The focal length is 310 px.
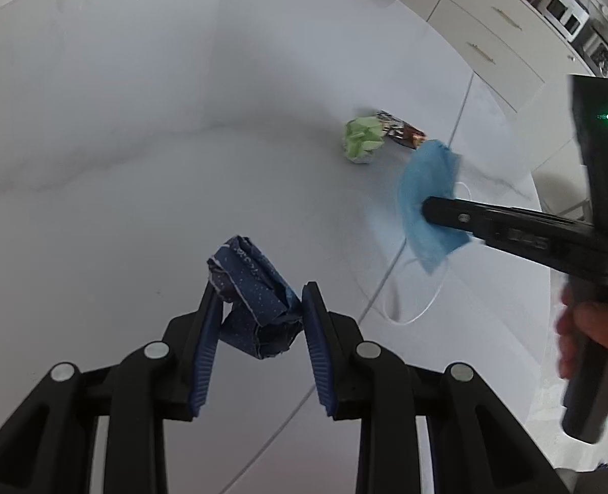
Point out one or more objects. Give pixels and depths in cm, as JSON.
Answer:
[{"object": "mask", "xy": [415, 180], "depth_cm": 22.2}]

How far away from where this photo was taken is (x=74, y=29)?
0.734 feet

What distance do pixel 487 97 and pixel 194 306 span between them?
0.564m

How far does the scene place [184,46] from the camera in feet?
0.846

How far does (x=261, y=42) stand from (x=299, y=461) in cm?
39.0

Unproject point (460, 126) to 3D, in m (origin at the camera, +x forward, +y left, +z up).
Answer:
(0.357, -0.215, 0.153)

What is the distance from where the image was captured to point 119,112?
0.207m

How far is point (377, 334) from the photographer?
8.32 inches

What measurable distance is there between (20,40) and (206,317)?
423 millimetres

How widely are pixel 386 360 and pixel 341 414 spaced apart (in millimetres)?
19

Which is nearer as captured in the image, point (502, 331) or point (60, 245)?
point (60, 245)

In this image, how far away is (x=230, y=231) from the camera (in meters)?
0.204

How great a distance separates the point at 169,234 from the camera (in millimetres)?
188

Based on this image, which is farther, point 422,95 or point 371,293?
point 422,95

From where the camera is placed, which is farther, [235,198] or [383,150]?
[383,150]

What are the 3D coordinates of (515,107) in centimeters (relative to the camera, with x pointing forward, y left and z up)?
(148.1, -136.9, 81.1)

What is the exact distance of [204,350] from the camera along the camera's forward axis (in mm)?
83

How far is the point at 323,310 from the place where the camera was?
3.96 inches
